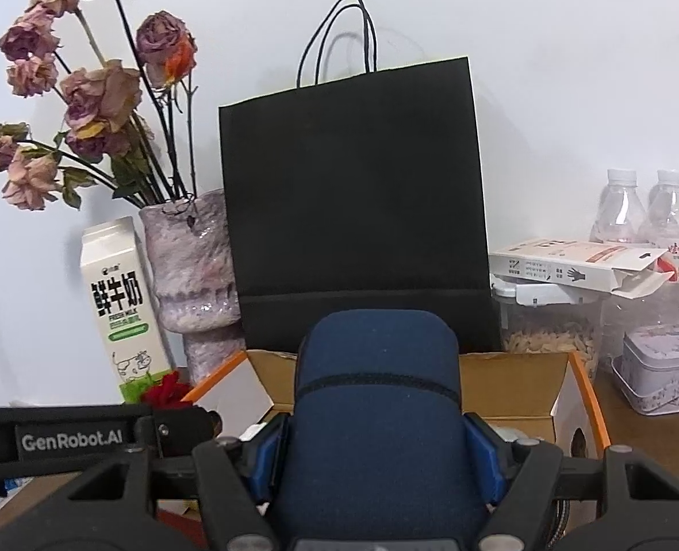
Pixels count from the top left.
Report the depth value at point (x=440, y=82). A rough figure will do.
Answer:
Roughly 0.32 meters
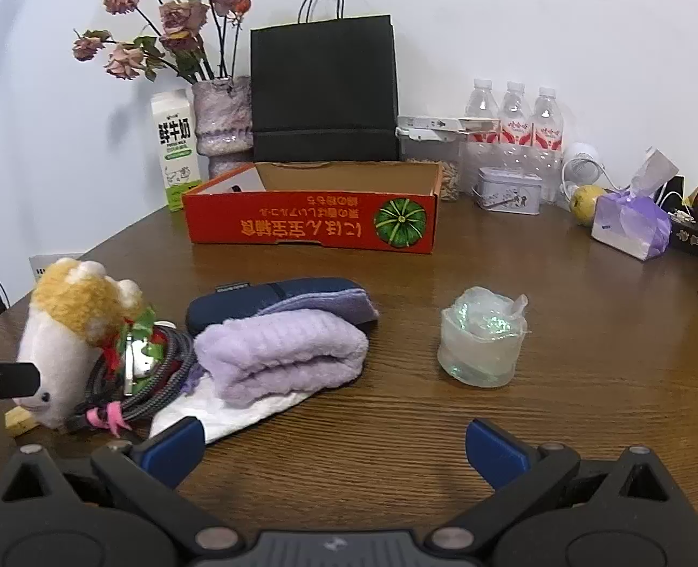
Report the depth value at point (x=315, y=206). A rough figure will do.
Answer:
Roughly 0.46 meters
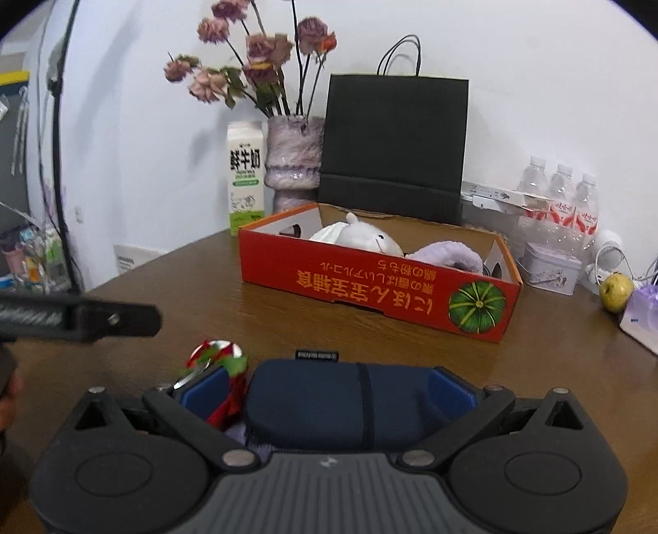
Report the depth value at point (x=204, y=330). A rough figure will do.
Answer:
Roughly 0.29 meters
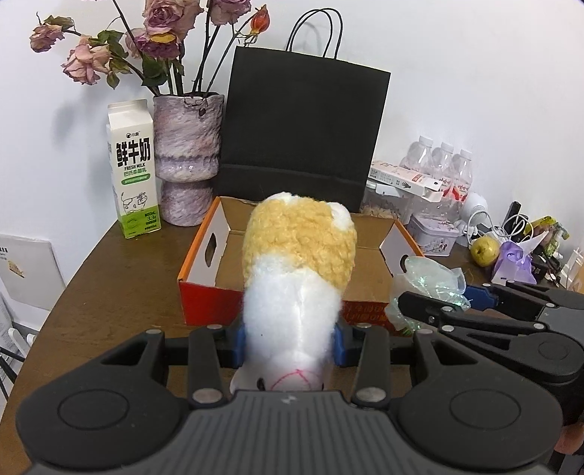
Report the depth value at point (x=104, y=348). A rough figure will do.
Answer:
Roughly 0.25 meters
